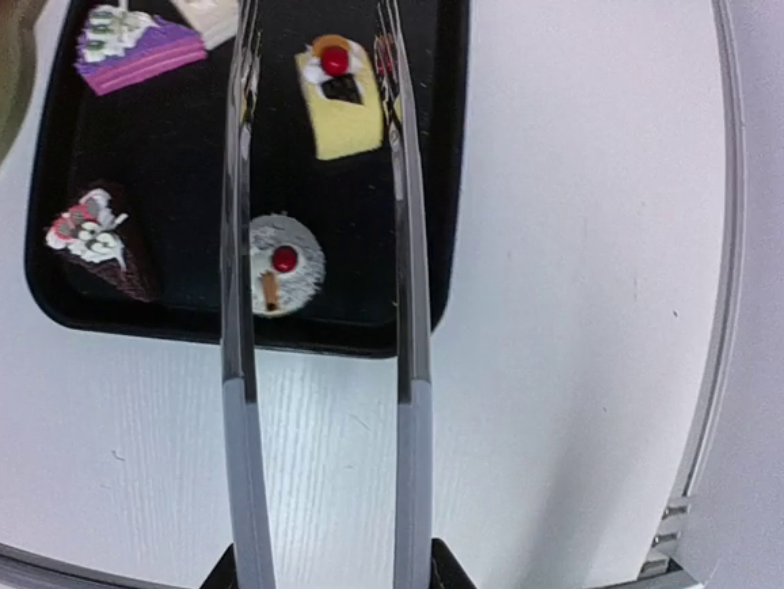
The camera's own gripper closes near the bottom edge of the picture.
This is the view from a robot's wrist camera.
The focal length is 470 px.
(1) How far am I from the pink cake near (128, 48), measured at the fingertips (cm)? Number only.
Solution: 25.5
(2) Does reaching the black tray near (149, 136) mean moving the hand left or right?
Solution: left
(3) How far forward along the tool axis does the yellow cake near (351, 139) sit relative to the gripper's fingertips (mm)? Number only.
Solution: 193
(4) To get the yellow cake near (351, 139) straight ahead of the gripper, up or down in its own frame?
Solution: up
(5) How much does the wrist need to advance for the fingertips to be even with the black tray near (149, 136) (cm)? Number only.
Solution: 20.5
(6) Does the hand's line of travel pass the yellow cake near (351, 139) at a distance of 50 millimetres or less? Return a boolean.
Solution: false
